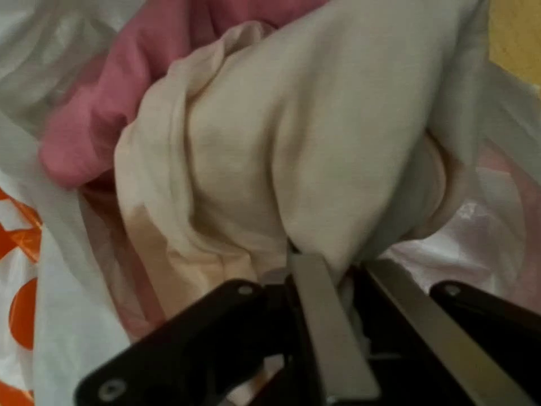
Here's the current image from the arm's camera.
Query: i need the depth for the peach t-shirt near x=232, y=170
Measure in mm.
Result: 136 millimetres.
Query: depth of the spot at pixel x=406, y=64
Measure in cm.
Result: 12.4 centimetres.
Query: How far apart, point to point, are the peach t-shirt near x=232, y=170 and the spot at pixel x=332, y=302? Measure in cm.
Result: 5.5 centimetres.
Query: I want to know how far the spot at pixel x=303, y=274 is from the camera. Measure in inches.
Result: 4.7 inches.
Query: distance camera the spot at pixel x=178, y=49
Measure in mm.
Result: 169 millimetres.
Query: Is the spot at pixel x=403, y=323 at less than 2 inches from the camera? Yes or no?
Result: No.
